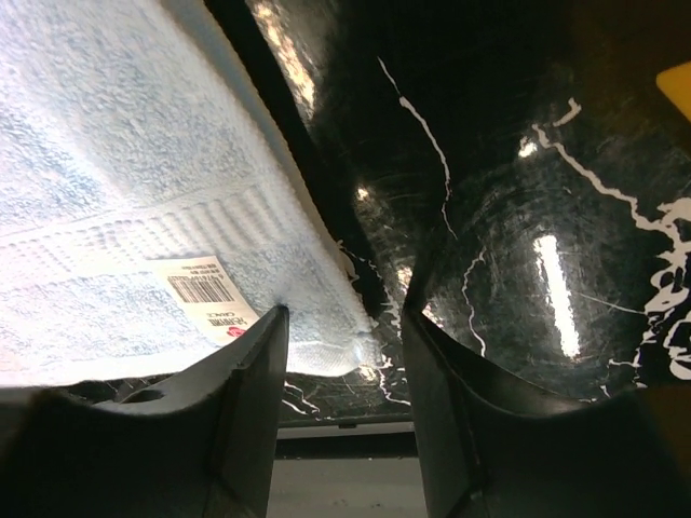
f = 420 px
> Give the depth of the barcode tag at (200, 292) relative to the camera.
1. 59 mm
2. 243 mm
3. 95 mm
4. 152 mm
4
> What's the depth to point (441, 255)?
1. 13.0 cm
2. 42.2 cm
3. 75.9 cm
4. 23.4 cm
1
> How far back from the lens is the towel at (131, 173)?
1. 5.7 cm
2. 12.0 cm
2
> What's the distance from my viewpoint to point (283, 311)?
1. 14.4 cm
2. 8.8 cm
1
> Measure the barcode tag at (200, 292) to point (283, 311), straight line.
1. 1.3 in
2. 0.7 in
1
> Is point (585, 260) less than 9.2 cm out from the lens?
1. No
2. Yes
1
